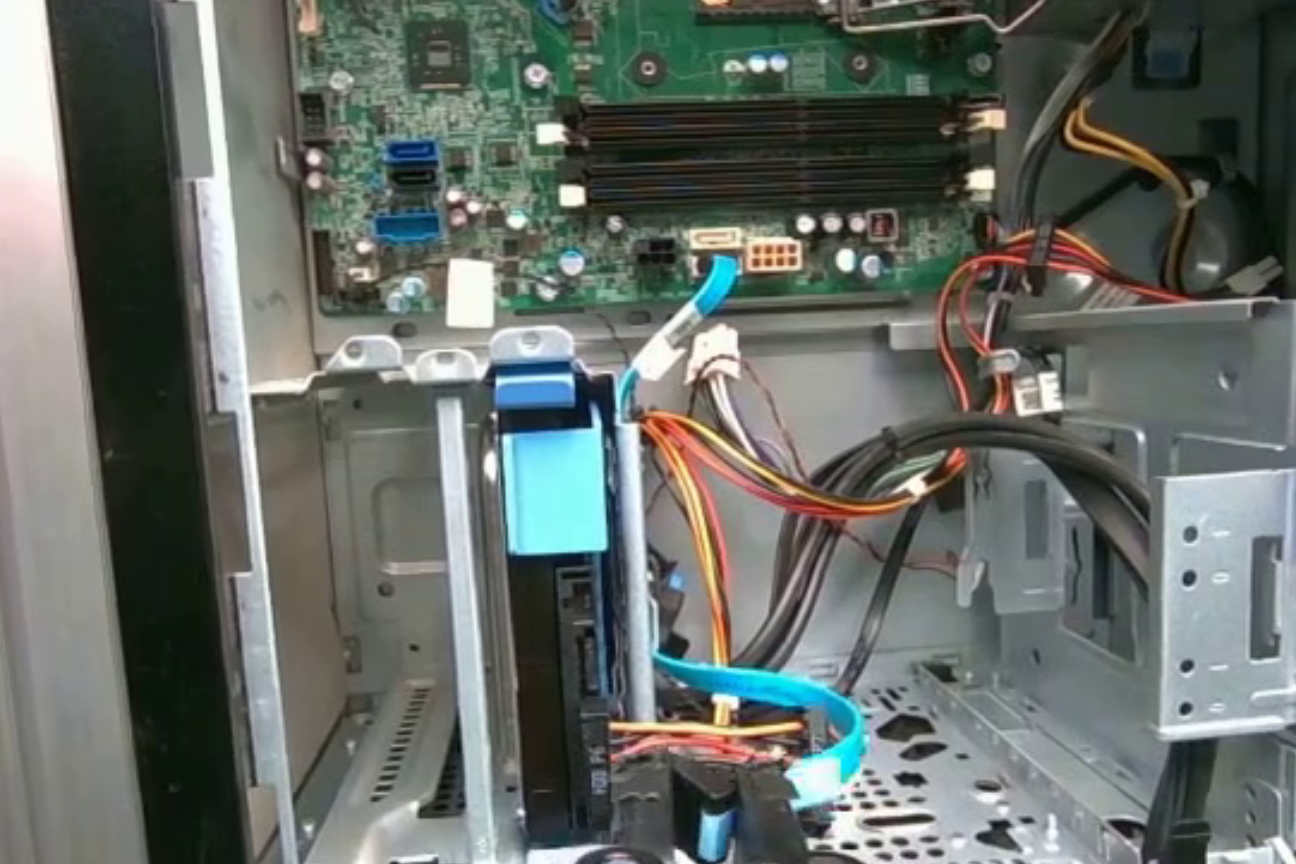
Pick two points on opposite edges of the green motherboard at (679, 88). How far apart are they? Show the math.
Real size: about 24.6 cm
Endpoints: (300, 93), (992, 84)
Apparent size = sqrt((992 - 300)^2 + (93 - 84)^2) = 692 px
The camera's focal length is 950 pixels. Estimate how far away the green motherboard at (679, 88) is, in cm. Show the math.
Depth = focal length * real size / apparent size = 950 * 24.6 / 692 = 33.8 cm
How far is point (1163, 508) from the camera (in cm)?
21.1
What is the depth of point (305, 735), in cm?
28.3
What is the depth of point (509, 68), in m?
0.33
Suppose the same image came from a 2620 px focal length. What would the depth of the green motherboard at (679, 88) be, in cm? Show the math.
Depth = focal length * real size / apparent size = 2620 * 24.6 / 692 = 93.1 cm
